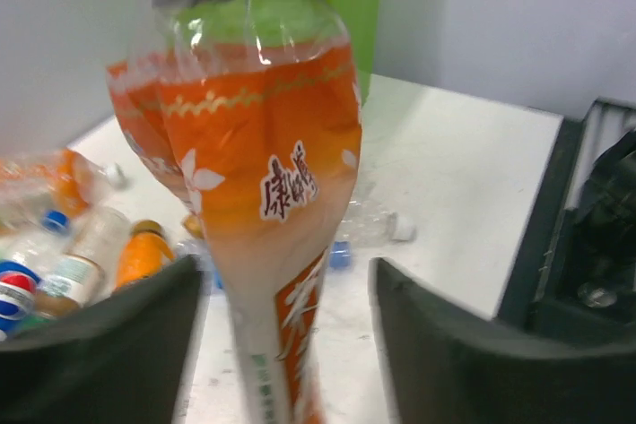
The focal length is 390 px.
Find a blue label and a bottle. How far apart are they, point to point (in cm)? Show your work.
Blue label: pixel (0, 305), depth ~ 41.0 cm
Bottle: pixel (72, 284), depth ~ 42.3 cm
Offset across the image ~ 7.3 cm
Depth offset = 42.3 - 41.0 = 1.3 cm
Straight-line distance = sqrt(offset across the image**2 + depth offset**2) = sqrt(7.3**2 + 1.3**2) = 7.4 cm
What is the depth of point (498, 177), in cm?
53.9
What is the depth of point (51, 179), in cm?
52.1
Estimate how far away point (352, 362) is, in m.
0.388
